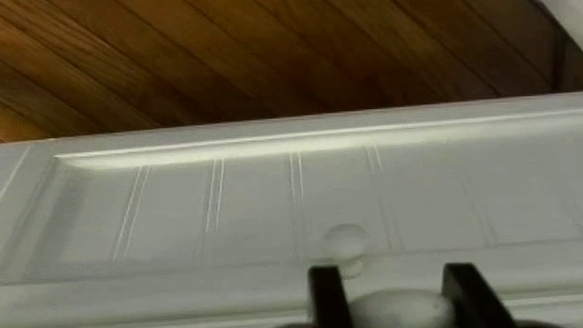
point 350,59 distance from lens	0.899 meters
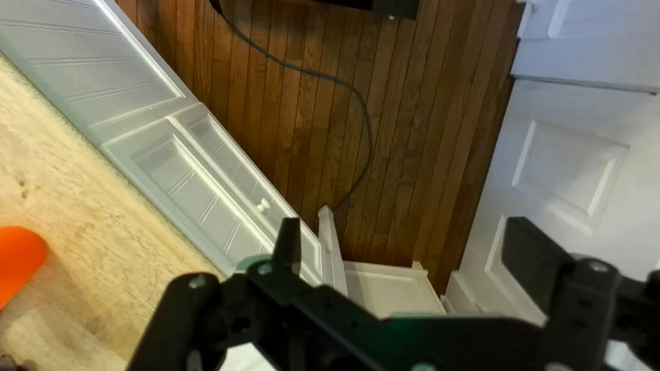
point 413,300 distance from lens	1.242 meters
